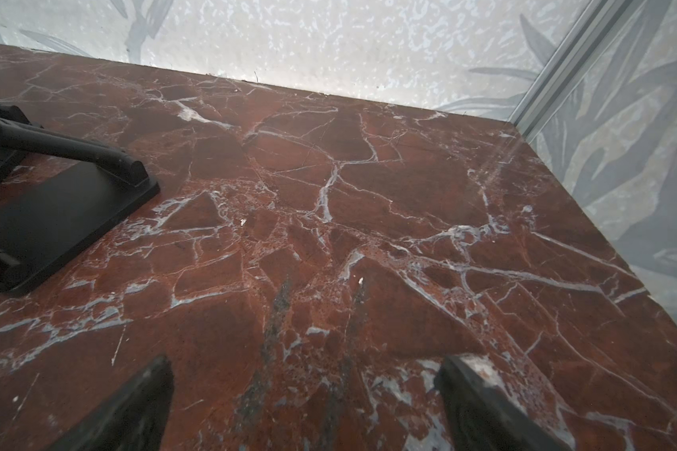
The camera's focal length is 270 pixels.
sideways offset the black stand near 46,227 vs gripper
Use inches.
My estimate is 7.0 inches left.
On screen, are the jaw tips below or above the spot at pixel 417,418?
The jaw tips appear above the spot at pixel 417,418 in the camera image.
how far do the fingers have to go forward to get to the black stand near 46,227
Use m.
The black stand near 46,227 is 0.104 metres ahead.
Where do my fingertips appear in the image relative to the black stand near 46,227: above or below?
In the image, the fingertips are below the black stand near 46,227.
